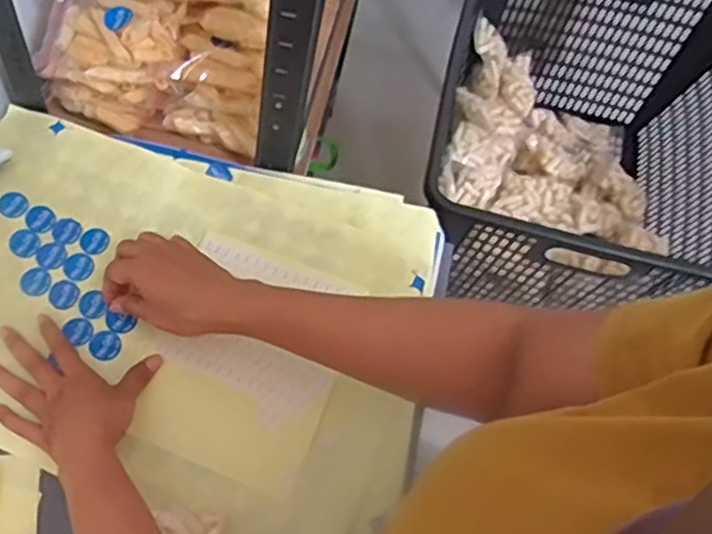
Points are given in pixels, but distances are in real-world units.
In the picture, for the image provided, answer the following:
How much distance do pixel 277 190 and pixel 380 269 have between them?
0.13 meters

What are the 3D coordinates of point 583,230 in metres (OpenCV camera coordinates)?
(0.323, -0.051, 1.101)

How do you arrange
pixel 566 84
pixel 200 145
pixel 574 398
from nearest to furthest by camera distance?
pixel 574 398
pixel 200 145
pixel 566 84

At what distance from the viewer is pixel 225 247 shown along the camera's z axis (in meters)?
0.62

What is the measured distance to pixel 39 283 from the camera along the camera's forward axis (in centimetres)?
57.4

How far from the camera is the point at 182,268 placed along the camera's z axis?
0.54 metres

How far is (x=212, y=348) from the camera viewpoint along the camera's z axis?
22.97 inches

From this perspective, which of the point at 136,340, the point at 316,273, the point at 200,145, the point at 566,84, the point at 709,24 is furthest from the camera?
the point at 566,84

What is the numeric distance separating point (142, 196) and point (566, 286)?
23.00 inches

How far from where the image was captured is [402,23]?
73.26 inches

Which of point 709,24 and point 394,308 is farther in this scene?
point 709,24

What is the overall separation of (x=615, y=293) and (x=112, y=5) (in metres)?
0.70

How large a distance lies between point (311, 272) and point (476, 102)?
57.7cm

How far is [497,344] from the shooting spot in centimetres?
47.4

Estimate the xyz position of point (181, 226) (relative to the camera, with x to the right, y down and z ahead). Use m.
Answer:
(-0.171, -0.040, 0.640)

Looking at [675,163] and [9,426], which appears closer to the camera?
[9,426]

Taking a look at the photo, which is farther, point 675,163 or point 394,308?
point 675,163

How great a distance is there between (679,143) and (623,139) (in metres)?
0.11

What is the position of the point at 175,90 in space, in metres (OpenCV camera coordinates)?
(-0.185, -0.179, 0.672)

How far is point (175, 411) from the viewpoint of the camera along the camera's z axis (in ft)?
1.79

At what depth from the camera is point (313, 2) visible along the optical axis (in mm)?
514

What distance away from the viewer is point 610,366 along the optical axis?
0.38m

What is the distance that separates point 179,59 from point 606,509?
1.776 ft
